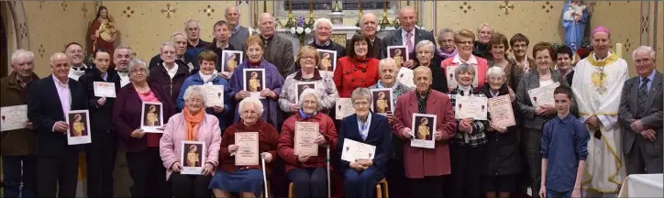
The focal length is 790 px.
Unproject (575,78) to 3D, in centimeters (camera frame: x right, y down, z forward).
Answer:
(243, -21, 792)

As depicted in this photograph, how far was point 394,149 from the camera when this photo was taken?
7.64 meters

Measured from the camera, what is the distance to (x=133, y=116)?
25.0 feet

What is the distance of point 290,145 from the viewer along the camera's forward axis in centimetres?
737

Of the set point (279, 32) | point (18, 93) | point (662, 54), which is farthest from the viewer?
point (279, 32)

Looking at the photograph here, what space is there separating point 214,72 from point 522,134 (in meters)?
3.13

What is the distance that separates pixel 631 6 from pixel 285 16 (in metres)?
5.35

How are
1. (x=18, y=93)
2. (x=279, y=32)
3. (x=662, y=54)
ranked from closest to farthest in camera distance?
(x=18, y=93), (x=662, y=54), (x=279, y=32)

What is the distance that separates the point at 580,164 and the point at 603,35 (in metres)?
1.46

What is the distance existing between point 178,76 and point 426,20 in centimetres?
615

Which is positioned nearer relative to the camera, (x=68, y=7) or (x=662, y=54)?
(x=662, y=54)

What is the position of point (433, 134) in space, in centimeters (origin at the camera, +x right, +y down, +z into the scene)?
(93, 32, 729)

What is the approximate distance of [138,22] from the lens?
13.4 m

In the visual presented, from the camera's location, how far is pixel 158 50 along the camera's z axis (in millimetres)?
13336

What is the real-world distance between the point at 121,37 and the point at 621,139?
8.62 metres

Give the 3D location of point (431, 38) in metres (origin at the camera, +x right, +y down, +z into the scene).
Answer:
(1.10, -0.66, 8.77)

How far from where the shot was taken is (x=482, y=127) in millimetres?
7543

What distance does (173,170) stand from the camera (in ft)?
23.9

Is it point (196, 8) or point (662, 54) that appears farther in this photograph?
point (196, 8)

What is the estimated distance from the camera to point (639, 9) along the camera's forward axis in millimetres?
10453

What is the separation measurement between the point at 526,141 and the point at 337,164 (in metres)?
1.88

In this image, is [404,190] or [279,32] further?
[279,32]

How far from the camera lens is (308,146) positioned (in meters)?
7.28
